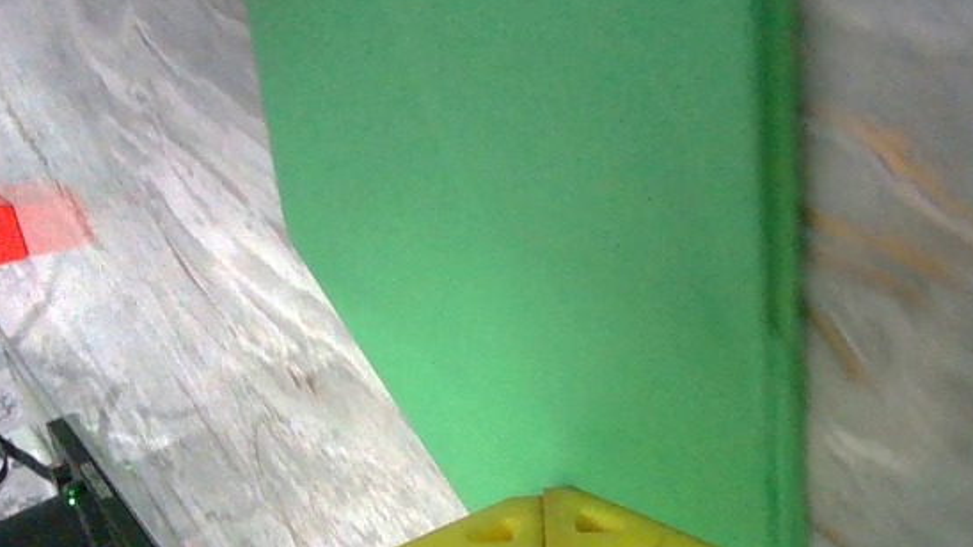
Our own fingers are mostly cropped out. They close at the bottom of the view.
In the wrist image, what vertical offset does the paper located at x=519, y=158 have from the end effector's pointing axis? Tell me briefly.
Answer: Nudge it 4.9 cm up.
What forward distance along the gripper's pointing direction separates the fingertips from the paper located at x=519, y=158? Tell me briefly.
Answer: Close to 0.9 cm.
Straight-line distance, gripper fingertips to the small red block located at x=11, y=228? Tell me briefly.
Answer: 38.0 cm in a straight line.
sideways move needed to align with the paper located at x=519, y=158? Tell me briefly.
Answer: Estimate: 0.3 cm left.
